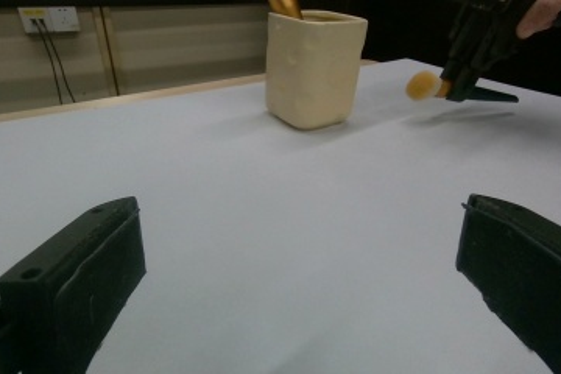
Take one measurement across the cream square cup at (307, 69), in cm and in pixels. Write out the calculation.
Real span ≈ 9.5 cm
Opposite edges: (267, 67), (358, 72)
Span in pixels = sqrt((358 - 267)^2 + (72 - 67)^2) = 91 px
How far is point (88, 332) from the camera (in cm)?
6.8
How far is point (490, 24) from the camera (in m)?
0.347
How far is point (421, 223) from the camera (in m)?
0.248
